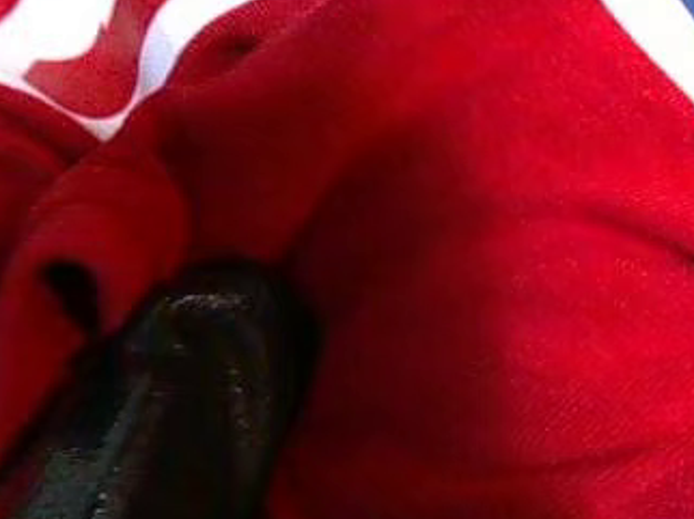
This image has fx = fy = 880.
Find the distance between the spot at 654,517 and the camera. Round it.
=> That's 8cm.
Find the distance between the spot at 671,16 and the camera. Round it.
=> That's 9cm.
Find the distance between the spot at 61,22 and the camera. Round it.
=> That's 11cm.
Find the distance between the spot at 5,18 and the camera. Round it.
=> That's 11cm.
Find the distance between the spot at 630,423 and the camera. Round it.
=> That's 8cm.
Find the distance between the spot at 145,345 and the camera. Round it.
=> That's 8cm.
